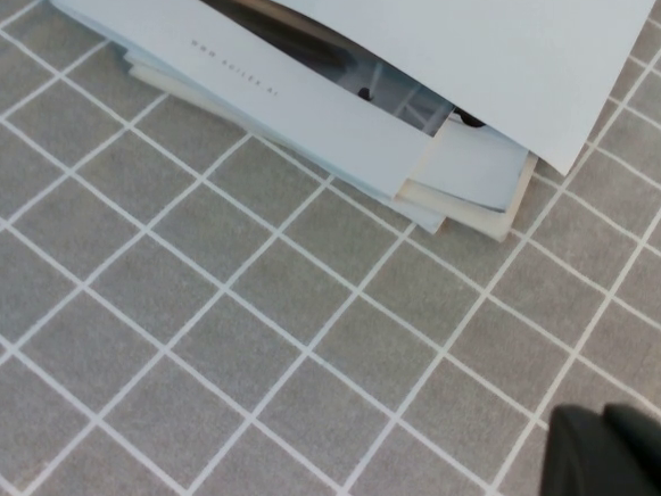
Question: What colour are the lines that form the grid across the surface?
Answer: The grid lines are white.

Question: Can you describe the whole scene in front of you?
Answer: I see a grey surface crossed by a grid of pale lines, with a stack of papers or booklets near the top of the view. A plain white sheet lies over part of the stack, and some of the pieces underneath show printing. Most of the surface below the stack is empty, apart from a dark, blurry shape at the bottom right corner.

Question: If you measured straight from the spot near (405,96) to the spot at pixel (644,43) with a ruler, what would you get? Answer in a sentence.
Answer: The estimated distance from the spot at pixel (644,43) to the spot near (405,96) is 6.6 inches.

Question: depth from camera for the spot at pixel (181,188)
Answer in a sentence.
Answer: Relative to the camera, the spot at pixel (181,188) sits at a depth of 13.3 inches.

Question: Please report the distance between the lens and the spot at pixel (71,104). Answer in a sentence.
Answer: Seen from the camera, the spot at pixel (71,104) lies at a depth of 13.9 inches.

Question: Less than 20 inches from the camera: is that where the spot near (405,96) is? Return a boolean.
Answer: True

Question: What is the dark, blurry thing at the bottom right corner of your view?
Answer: Most likely part of your own gripper

